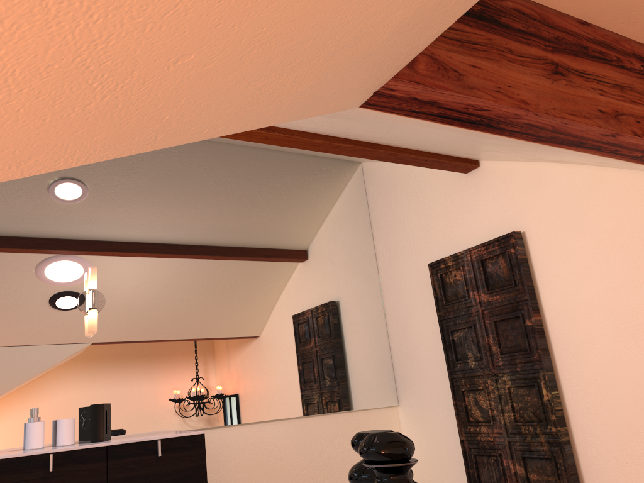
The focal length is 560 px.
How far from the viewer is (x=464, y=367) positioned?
2.92 metres

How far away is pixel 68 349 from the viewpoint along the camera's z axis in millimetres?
2661

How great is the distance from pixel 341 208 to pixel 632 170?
1863mm

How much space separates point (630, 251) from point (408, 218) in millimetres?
1438

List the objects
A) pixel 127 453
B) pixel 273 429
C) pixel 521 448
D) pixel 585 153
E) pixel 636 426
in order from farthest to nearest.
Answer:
pixel 273 429 > pixel 521 448 > pixel 127 453 > pixel 636 426 > pixel 585 153

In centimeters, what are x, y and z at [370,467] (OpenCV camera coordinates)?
(10, 44, 121)

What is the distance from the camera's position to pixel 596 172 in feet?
7.79

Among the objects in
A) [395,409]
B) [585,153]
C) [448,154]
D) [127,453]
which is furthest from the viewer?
[395,409]

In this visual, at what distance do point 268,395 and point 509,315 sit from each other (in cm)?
135

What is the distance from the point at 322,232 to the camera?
3588 millimetres

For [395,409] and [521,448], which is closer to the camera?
[521,448]

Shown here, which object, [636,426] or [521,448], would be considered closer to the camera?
[636,426]

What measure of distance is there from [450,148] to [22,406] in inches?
88.1

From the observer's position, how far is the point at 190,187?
127 inches

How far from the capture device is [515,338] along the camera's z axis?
2627 millimetres

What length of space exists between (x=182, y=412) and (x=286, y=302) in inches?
34.0

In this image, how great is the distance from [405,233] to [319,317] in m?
0.75

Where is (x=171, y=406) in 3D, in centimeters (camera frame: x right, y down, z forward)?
(-76, 72, 283)

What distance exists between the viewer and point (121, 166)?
10.1 ft

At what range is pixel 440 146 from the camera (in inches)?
96.8

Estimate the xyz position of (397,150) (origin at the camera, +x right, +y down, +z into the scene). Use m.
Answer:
(0.37, -0.55, 2.69)

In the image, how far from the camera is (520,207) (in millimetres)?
2713
